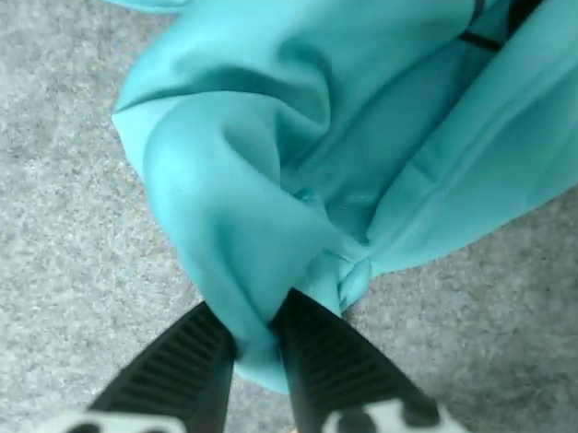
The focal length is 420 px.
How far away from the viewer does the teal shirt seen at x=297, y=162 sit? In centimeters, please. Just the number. 13.8
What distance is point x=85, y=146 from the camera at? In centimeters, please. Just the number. 14.9
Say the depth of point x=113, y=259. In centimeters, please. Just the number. 16.3
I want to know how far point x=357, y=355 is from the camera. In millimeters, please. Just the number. 94
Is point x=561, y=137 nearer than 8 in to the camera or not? Yes.
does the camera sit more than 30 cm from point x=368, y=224 No.
